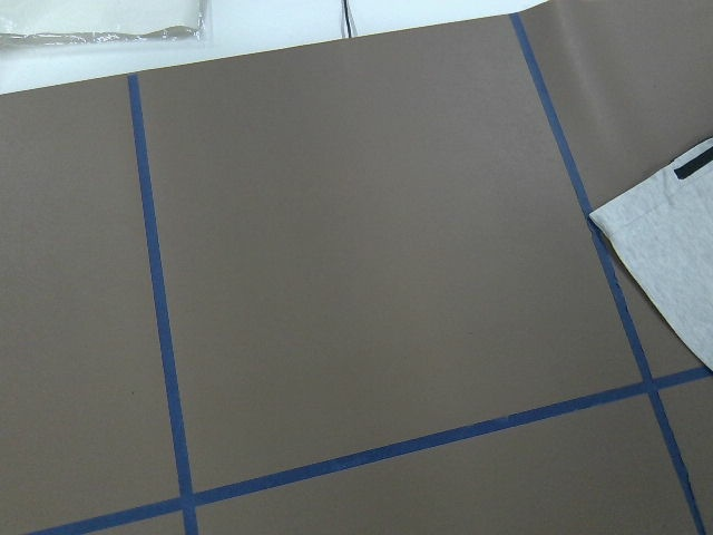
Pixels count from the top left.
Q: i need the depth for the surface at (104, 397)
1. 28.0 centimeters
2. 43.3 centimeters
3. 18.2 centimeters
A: 2
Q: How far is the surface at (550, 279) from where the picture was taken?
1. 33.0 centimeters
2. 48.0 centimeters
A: 2
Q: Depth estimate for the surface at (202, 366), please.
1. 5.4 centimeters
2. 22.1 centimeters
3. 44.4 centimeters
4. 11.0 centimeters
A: 3
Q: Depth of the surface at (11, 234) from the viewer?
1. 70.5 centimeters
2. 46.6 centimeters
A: 2
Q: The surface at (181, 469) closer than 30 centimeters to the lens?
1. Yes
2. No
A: 2
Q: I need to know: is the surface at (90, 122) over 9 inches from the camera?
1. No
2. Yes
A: 2
